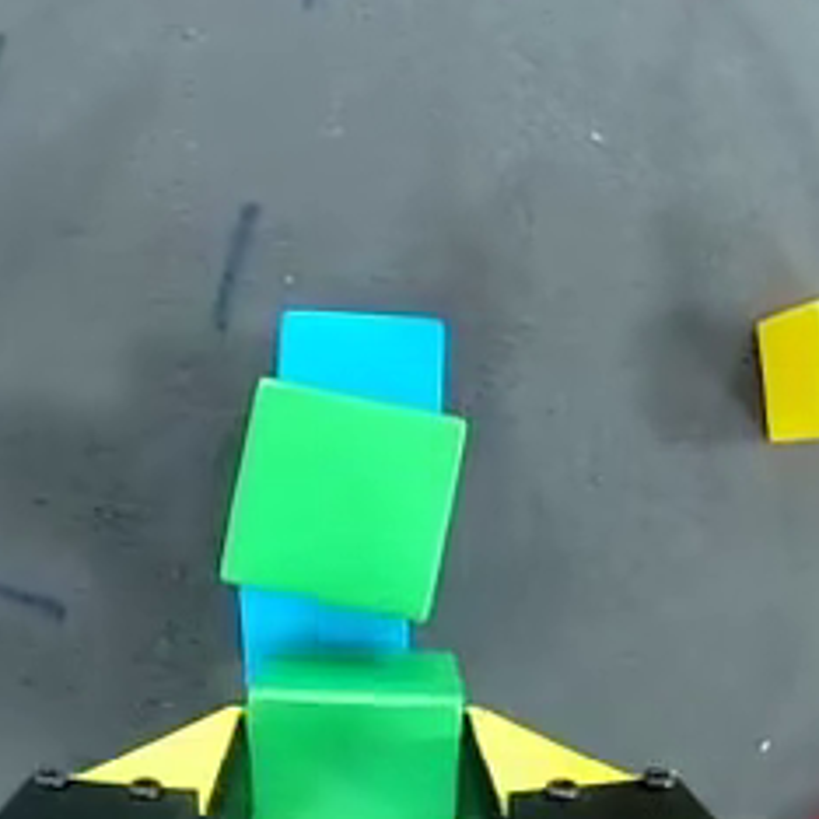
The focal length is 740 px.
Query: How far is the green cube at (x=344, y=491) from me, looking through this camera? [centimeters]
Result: 10.6
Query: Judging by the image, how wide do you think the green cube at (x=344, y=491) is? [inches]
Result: 1.2
